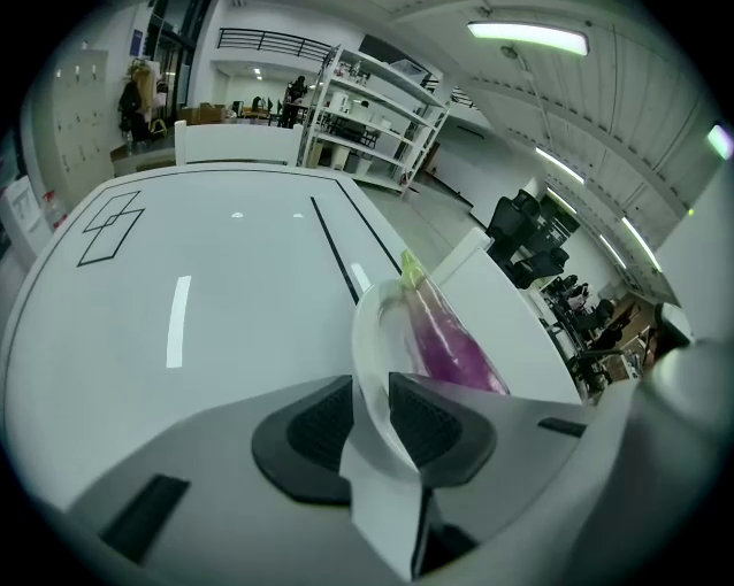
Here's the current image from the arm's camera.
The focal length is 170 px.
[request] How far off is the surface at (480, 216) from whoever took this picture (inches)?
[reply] 168.3 inches.
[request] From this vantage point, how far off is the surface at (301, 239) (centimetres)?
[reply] 17.8 centimetres.
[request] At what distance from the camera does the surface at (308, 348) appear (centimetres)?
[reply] 11.6 centimetres.
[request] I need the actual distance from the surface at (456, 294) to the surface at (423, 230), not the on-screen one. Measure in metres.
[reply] 2.361 metres.
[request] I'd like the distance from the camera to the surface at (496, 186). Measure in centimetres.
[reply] 351.4 centimetres.
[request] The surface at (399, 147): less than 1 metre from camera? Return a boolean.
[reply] False
